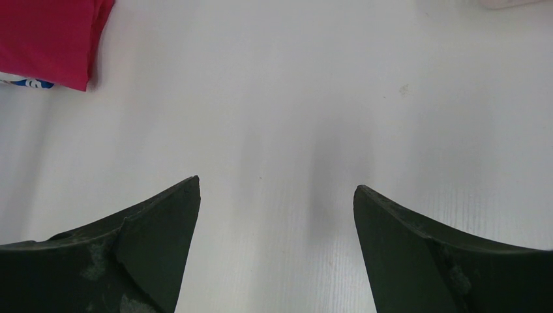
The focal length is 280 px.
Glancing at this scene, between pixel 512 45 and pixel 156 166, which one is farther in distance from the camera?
pixel 156 166

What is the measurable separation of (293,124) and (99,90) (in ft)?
1.18

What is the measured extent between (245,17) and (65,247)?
404mm

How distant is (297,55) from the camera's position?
0.36 metres

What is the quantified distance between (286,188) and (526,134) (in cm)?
23.7

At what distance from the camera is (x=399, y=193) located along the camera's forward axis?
0.28m

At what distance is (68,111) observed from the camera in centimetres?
49.7

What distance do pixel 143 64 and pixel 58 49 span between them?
156mm

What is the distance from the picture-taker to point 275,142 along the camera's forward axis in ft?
1.12

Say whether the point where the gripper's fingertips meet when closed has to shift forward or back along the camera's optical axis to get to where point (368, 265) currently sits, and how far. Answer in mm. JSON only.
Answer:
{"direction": "back", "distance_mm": 29}

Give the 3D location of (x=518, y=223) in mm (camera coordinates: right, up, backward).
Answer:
(212, -59, -246)

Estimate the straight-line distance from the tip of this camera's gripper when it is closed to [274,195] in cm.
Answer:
18.2

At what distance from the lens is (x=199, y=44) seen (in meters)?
0.42

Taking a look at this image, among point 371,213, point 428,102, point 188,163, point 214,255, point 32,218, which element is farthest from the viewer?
point 32,218

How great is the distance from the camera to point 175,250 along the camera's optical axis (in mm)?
117

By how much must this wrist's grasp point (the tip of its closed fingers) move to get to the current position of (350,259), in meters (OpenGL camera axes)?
(0.077, -0.087, -0.139)

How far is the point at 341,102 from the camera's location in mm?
324

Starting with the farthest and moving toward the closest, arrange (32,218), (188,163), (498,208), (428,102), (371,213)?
(32,218)
(188,163)
(428,102)
(498,208)
(371,213)

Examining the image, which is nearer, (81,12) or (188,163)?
(188,163)

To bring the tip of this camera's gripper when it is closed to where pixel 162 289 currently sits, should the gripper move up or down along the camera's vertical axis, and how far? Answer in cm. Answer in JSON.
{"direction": "down", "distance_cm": 3.3}

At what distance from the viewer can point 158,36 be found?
1.488 feet

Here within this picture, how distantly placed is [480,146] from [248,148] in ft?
0.81

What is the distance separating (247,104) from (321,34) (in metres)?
0.13

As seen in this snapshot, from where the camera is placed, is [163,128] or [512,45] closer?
[512,45]

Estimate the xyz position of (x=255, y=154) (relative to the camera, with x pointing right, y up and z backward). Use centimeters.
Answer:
(-2.8, 0.4, -34.9)

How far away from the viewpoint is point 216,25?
16.36 inches

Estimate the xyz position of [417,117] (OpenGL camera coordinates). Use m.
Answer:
(0.145, 0.042, -0.292)
